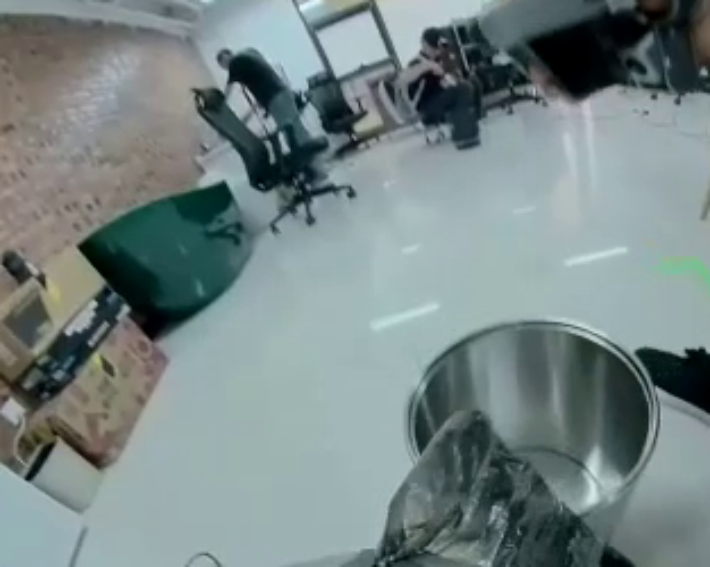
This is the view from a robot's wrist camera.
Query: Are the camera and the surface at (525, 420) separated by more than 0.6 ft?
a. No
b. Yes
Result: b
Query: Tell me how far into the scene the surface at (271, 311) sits, measured from the camera.
a. 10.3 ft
b. 4.9 ft
Result: b
Query: What's the distance from my viewpoint to the surface at (305, 189)?
a. 3.6 ft
b. 5.5 ft
c. 13.0 ft
d. 8.4 ft
Result: d
Query: Distance of the surface at (634, 504) from the lens?
a. 2.3 ft
b. 1.2 ft
c. 0.6 ft
d. 0.3 ft
Result: b
Query: From this vantage point, how far off is the surface at (389, 282)?
a. 4.1 ft
b. 2.0 ft
Result: a
Query: Range to the surface at (184, 168)?
a. 19.8 ft
b. 10.4 ft
c. 37.9 ft
d. 5.4 ft
Result: b
Query: Estimate depth: the surface at (509, 98).
a. 2.3 ft
b. 11.6 ft
c. 4.0 ft
d. 6.8 ft
Result: b
